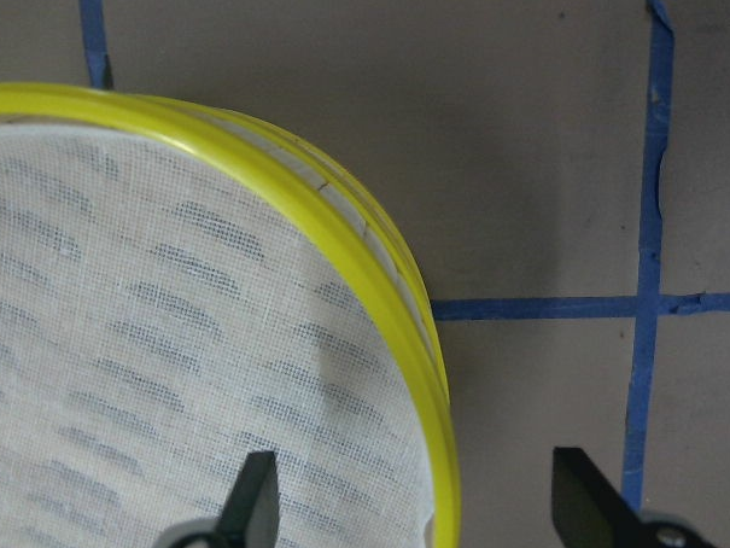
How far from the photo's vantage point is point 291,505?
0.184 metres

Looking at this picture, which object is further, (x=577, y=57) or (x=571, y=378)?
(x=571, y=378)

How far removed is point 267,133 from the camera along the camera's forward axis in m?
0.163

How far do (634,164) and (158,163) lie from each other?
0.195 meters

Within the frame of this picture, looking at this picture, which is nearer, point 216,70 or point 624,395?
point 216,70

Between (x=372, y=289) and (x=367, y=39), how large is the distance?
0.461ft

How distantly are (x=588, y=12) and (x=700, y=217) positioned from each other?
4.02 inches

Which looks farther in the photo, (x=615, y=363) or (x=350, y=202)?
(x=615, y=363)

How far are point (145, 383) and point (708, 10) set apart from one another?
262 millimetres

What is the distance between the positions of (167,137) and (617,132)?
193mm

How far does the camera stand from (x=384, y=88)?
241mm

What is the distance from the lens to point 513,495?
279 millimetres

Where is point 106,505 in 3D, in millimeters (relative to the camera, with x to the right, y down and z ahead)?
(-87, 78, 190)

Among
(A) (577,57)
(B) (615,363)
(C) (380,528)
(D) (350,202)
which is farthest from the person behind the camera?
(B) (615,363)

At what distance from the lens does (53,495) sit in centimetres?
19.0

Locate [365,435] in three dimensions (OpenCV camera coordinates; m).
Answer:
(0.000, 0.050, 0.173)

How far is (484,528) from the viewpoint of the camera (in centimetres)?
28.3

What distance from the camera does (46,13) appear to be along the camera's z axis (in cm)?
24.0

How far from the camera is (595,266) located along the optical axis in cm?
25.3

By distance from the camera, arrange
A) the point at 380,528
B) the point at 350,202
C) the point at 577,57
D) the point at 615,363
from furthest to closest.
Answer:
the point at 615,363 > the point at 577,57 > the point at 380,528 > the point at 350,202

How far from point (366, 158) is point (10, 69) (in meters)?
0.161

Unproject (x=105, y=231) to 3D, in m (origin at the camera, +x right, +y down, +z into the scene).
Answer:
(-0.077, -0.013, 0.168)

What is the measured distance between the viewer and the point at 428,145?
245 mm
